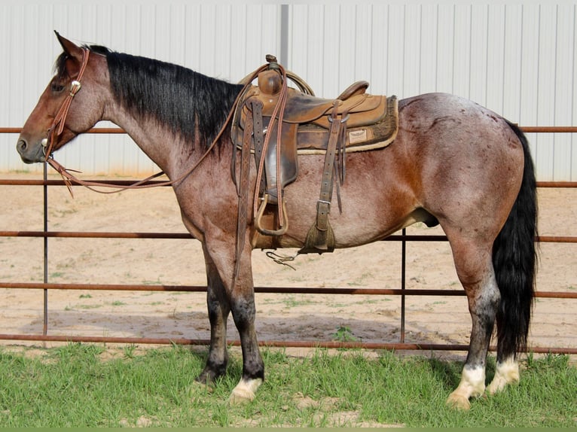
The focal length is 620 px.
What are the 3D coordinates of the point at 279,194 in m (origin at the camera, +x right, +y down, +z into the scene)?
(-0.06, -0.13, 3.70)

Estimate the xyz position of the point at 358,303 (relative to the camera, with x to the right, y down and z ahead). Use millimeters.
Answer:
(866, 1079, 7680)

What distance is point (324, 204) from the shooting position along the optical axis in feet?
12.1

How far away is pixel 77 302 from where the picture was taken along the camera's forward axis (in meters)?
7.79

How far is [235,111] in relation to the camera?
13.0 ft

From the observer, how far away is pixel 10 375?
426 centimetres

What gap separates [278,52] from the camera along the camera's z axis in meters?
13.5

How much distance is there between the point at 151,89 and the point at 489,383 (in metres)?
2.95

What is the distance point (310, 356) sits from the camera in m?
4.70

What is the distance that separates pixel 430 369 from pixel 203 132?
7.26 ft

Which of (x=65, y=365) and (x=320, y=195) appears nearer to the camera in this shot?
(x=320, y=195)

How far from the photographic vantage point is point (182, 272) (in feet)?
31.4

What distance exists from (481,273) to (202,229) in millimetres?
1709

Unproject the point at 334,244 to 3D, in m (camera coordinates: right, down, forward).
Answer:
(0.28, 0.18, 3.84)

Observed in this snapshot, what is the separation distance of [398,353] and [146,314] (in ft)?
10.3

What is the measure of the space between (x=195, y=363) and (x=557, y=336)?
3.42m

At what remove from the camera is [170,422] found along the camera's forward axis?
11.4 ft

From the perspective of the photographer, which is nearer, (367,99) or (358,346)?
(367,99)

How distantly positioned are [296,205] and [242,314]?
77 cm

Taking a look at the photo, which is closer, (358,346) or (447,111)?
(447,111)

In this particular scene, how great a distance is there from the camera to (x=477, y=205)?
362 cm
